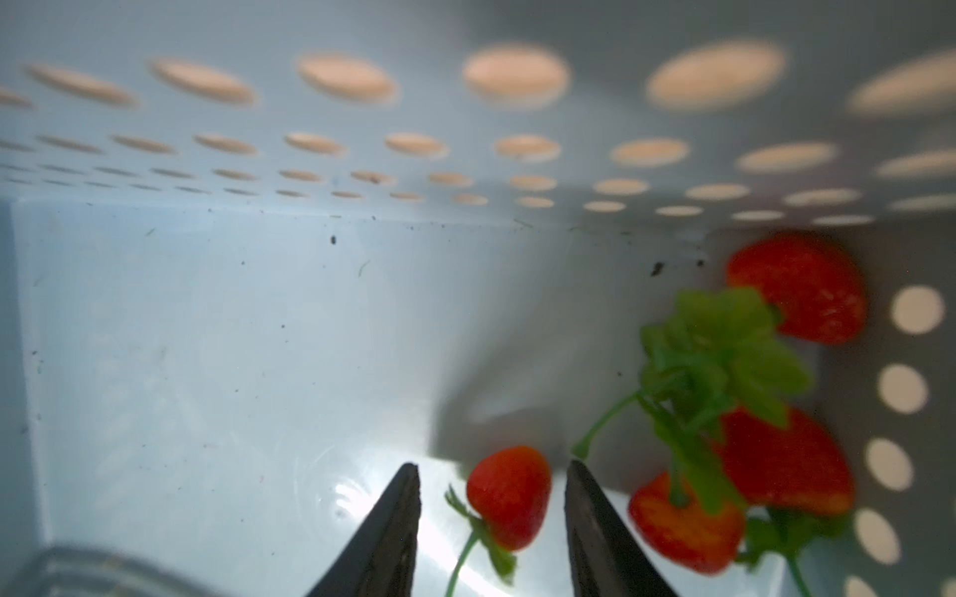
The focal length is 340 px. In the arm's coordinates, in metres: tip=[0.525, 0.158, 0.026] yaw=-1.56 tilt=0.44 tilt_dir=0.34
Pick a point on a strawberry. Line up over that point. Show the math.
Strawberry: at (509, 495)
Going straight down, the gripper lands at: (481, 486)
Offset right in the picture ≈ 0.008 m
Offset up in the picture ≈ 0.000 m
Picture right, in the arm's axes = (cos(yaw), sin(yaw)) = (cos(-1.56), sin(-1.56)) = (0.011, -1.000)
Picture up, in the arm's axes = (-sin(yaw), cos(yaw)) = (1.000, 0.011)
Move = offset right × picture right + offset up × picture up = 0.008 × (0.011, -1.000) + 0.000 × (1.000, 0.011) = (0.000, -0.008) m
Goal = tip + move = (0.525, 0.158) + (0.000, -0.008) = (0.525, 0.150) m
Distance to move = √(0.000² + (-0.008)²) = 0.008 m
Already lined up (within 0.02 m)? 0.008 < 0.02, so yes
